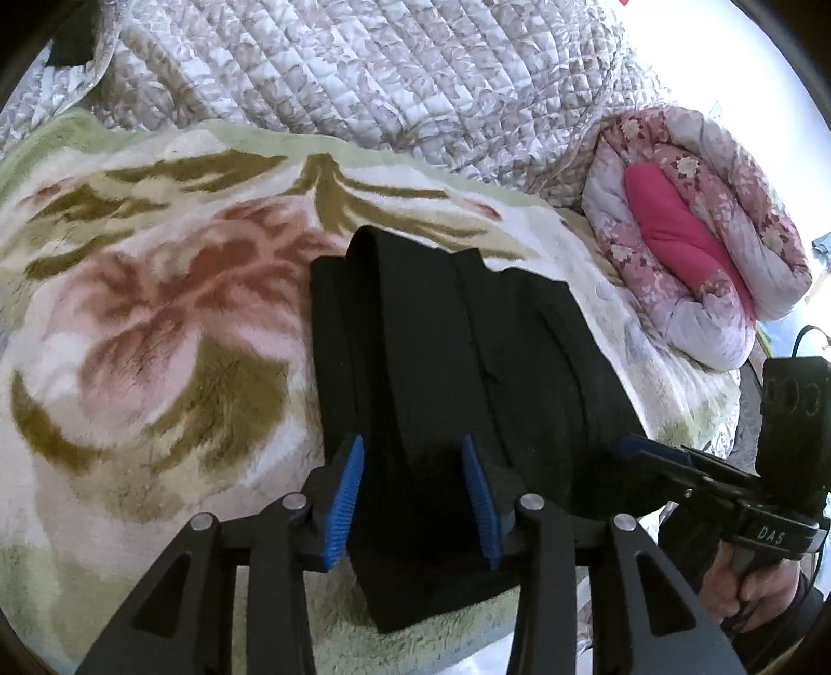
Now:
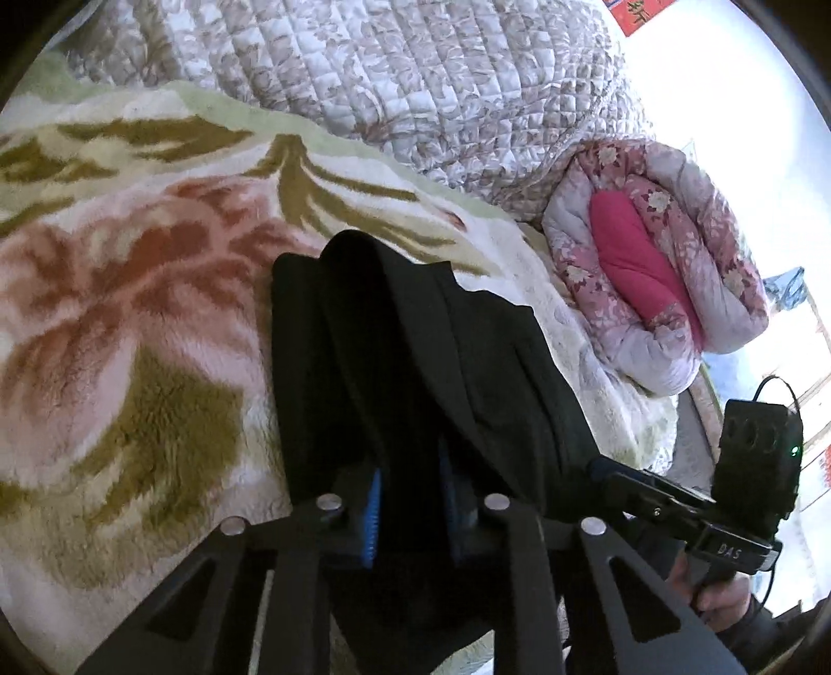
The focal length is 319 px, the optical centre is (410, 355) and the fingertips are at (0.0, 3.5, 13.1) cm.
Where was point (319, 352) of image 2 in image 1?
[352, 329]
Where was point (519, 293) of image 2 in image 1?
[559, 274]
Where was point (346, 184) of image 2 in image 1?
[378, 191]
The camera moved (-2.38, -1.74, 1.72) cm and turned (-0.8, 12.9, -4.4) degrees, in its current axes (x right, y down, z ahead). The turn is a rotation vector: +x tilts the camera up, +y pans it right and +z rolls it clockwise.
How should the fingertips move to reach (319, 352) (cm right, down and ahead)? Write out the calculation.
Same point in image 1: (352, 329)
Lens distortion: small
Corrected for the turn = (352, 329) rotated by (0.8, -12.9, 4.4) degrees = (276, 315)
Disparity in x = 276 - 319 = -43 px
Pixels from centre = 276 - 410 = -134 px
Depth = (focal length * move right - pixels from centre * move ahead) / disparity = (319 * (-2.38) - (-134) * 1.72) / (-43) = (-759.22 - (-230.48)) / (-43) = -528.74 / (-43) = 12.3 cm
Right of the camera = (x - centre x) * depth / focal length = (319 - 410) * 12.3 / 319 = -3.5 cm
Down from the camera = (y - centre y) * depth / focal length = (352 - 355) * 12.3 / 319 = -0.1 cm
Offset = (right, down, depth) - fingertips = (-3.5, -0.1, 12.3) - (0.0, 3.5, 13.1) = (-3.5, -3.6, -0.8) cm
If I closed now, would that point be between the fingertips? no
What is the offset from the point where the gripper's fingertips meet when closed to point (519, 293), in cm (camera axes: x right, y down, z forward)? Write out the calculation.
Same point in image 1: (559, 274)
Lens distortion: too large to triangulate
Estimated depth: about 33.8 cm
Right of the camera: about 12.2 cm
Down from the camera: about -6.9 cm
Offset = (right, down, depth) - fingertips = (12.2, -6.9, 33.8) - (0.0, 3.5, 13.1) = (12.2, -10.4, 20.7) cm
If I closed now, would that point be between the fingertips? no
